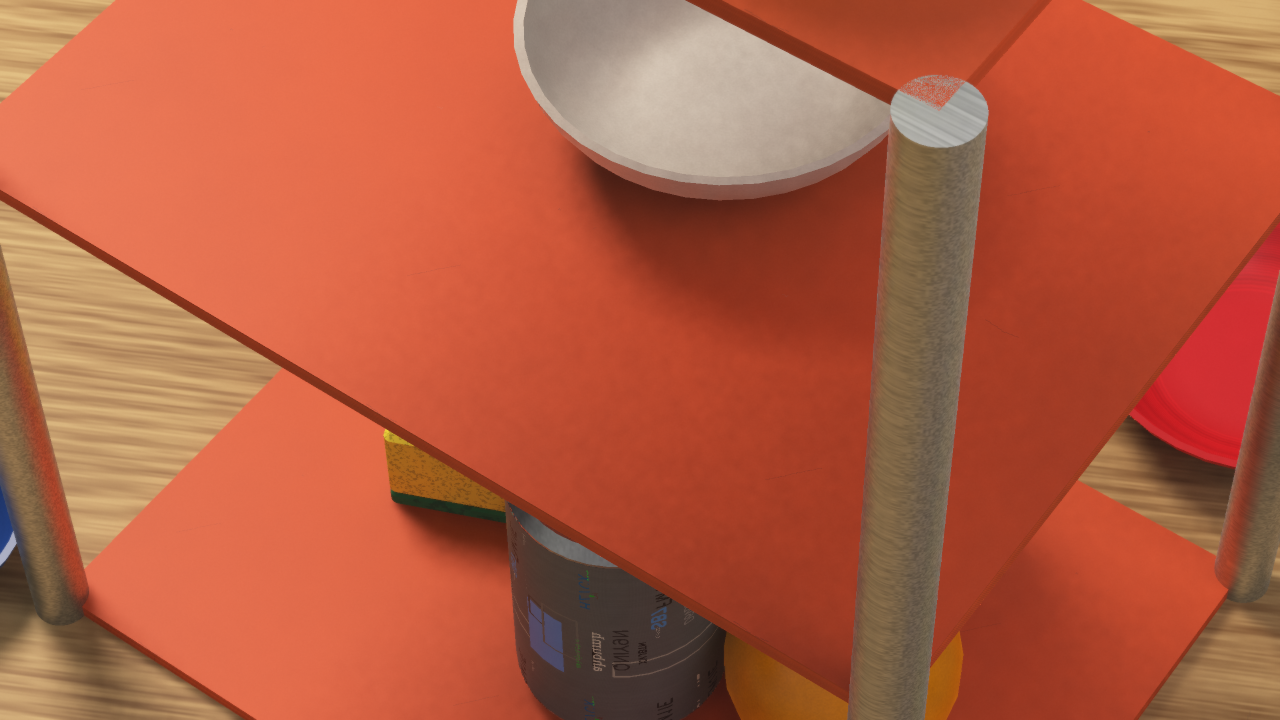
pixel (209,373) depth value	49 inches.
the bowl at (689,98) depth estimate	39 inches.
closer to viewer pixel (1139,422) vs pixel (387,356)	Pixel (387,356).
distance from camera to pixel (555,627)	43 inches.
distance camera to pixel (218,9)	40 inches.
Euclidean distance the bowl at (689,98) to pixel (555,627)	8 inches.
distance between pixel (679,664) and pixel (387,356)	8 inches.
